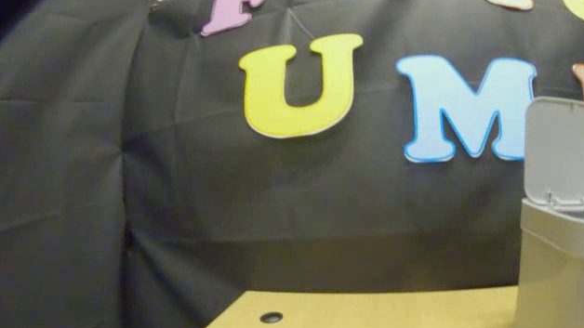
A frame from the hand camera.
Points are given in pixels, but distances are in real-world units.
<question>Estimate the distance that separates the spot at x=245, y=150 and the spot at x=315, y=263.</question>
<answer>279 mm</answer>
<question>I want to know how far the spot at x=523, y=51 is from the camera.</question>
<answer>402 mm</answer>
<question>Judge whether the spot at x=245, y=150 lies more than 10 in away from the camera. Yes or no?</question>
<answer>Yes</answer>
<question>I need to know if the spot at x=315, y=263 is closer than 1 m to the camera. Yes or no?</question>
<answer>Yes</answer>
